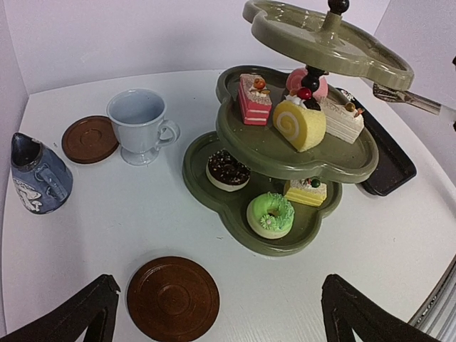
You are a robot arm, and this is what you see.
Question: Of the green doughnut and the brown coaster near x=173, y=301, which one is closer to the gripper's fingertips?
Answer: brown coaster

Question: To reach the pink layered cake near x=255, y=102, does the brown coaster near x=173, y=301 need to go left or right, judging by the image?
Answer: right

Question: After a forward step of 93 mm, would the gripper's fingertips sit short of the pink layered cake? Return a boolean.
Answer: true

